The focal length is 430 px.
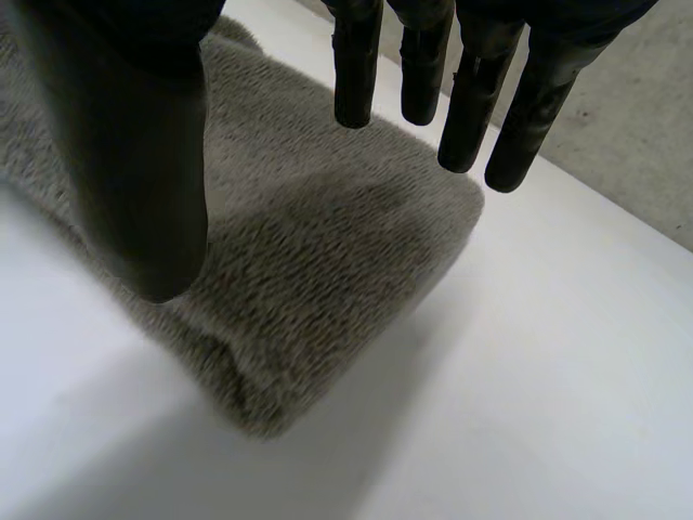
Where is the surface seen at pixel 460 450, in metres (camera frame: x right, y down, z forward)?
(0.048, 0.078, 0.171)

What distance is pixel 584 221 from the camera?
46.9 centimetres

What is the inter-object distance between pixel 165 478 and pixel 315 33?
2.193ft

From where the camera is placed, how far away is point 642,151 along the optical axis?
567 mm

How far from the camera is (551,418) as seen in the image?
20.4 cm

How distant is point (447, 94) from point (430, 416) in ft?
2.036

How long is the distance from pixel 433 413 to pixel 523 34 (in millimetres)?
612

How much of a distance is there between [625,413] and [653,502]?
0.050 m

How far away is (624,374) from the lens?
0.258 meters

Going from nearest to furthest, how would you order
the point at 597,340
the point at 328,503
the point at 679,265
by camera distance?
the point at 328,503, the point at 597,340, the point at 679,265

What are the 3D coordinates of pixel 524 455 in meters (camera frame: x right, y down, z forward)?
(0.078, 0.085, 0.181)

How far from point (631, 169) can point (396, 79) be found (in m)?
0.351

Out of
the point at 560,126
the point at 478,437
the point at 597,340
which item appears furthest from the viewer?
the point at 560,126

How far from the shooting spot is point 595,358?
0.258 meters

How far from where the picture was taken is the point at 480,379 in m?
0.205

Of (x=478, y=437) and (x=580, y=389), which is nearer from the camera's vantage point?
(x=478, y=437)

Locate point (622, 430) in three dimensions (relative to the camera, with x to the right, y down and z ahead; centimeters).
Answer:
(14.4, 9.0, 21.8)

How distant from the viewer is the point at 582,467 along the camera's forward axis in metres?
0.189

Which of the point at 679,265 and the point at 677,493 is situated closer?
the point at 677,493

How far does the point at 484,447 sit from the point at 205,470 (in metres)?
0.111

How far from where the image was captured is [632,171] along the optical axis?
58.0cm

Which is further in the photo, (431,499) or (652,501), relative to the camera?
(652,501)

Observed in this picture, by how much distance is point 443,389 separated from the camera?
19.1cm
